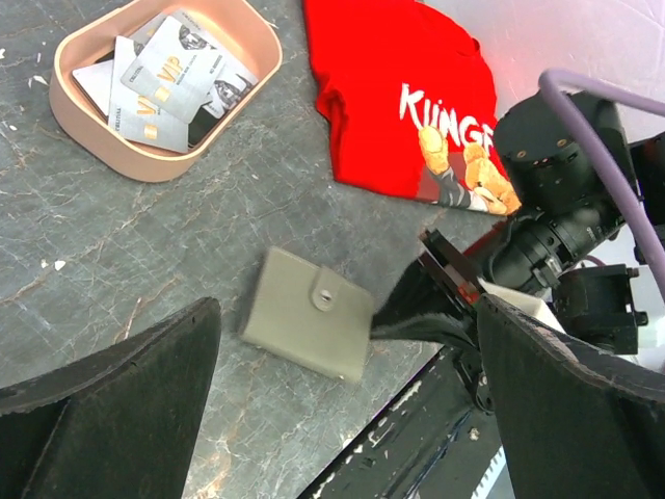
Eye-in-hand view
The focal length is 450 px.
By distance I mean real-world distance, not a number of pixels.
Compute the norm of the vector from point x=455, y=358 to point x=227, y=119. No need to be exact. Tell me briefly. Roughly 32 cm in a straight line.
Point x=138, y=303 from point x=133, y=133, distance? No need to be exact. Tell me briefly. 12 cm or so.
Depth-wise, which is further back, point x=73, y=344 or point x=133, y=133? Tell me briefly. Point x=133, y=133 is more distant.
Out of point x=138, y=303 and point x=455, y=358, which one is the farther away? Tell me briefly. It's point x=455, y=358.
